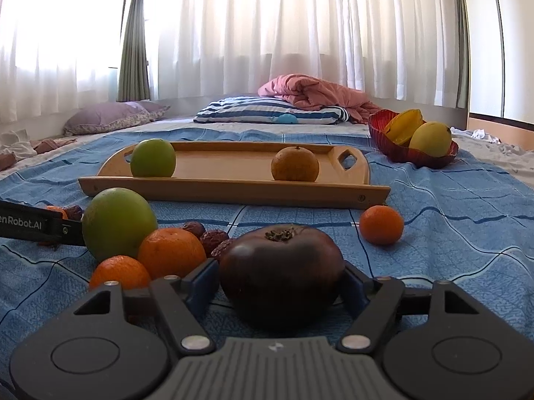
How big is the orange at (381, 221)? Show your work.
True span ≈ 3.1 cm
Edge pixels: (381, 205), (381, 245)
Span in pixels = 245 - 205 = 40 px
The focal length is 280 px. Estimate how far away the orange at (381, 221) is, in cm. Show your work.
Distance = focal length × true span / span in pixels = 280 × 3.1 / 40 = 21.7 cm
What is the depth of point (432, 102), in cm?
157.4
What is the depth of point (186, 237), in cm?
15.1
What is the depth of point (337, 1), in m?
1.420
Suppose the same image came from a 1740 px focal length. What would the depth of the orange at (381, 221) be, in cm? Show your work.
Distance = focal length × true span / span in pixels = 1740 × 3.1 / 40 = 134.8 cm
